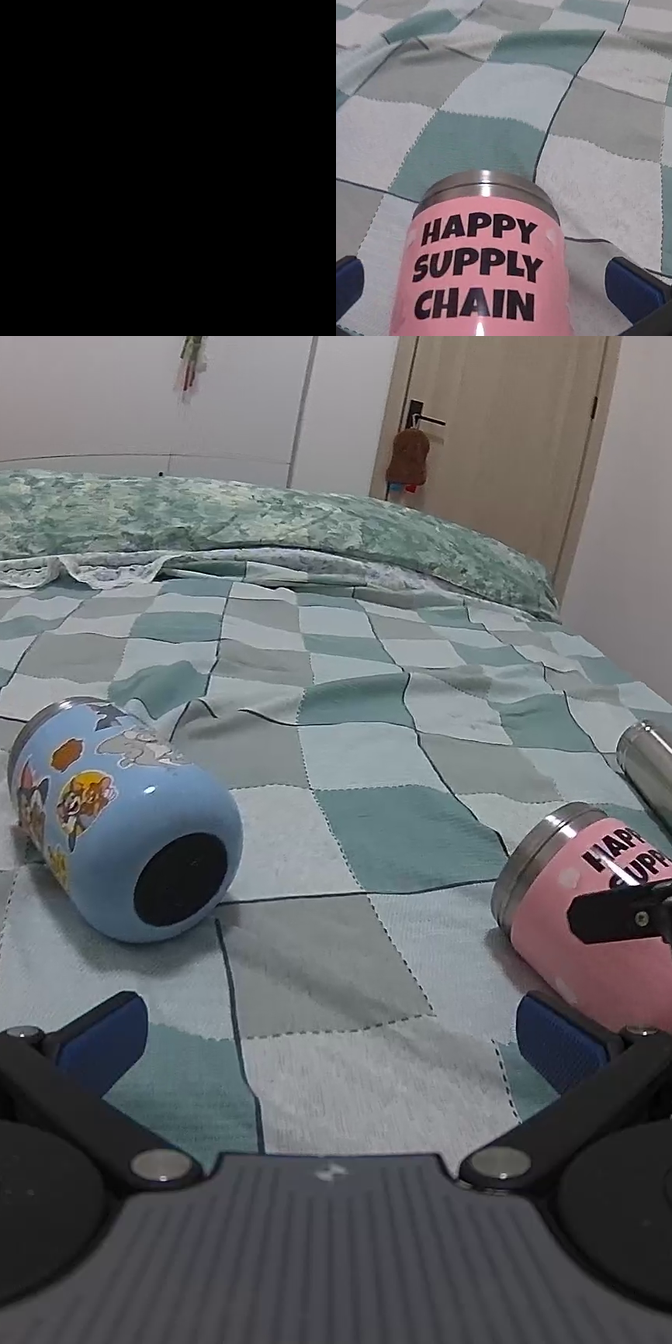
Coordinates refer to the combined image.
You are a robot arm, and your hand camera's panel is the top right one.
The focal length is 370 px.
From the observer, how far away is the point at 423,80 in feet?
1.218

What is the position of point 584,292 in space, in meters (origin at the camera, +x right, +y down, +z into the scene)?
(0.049, 0.074, 0.210)

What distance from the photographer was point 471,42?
1.393ft

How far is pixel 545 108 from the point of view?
1.120 ft

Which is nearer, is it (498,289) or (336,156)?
(498,289)

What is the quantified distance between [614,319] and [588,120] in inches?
7.37

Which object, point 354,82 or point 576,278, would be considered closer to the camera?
point 576,278

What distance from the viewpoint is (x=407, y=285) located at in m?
0.140

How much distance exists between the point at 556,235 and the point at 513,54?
294 mm

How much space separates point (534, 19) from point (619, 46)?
132mm

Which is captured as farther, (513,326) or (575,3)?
(575,3)

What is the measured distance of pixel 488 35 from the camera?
43.7 centimetres

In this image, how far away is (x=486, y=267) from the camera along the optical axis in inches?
5.33

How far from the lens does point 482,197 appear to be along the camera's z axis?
0.526 ft

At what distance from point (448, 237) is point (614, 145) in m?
0.203

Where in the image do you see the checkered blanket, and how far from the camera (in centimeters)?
[585,111], 34.0 centimeters

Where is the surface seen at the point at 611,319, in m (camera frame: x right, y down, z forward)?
(0.063, 0.087, 0.195)

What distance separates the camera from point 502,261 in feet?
0.454
